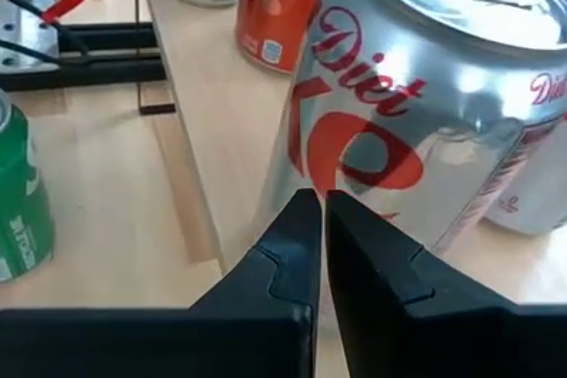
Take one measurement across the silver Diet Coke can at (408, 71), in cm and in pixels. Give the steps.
Real span ~ 5.9 cm
Edges: (309, 24), (545, 136)
Span in pixels = sqrt((545 - 309)**2 + (136 - 24)**2) = 261 px
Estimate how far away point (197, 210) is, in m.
0.362
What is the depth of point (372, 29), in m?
0.098
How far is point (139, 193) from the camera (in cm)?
36.2
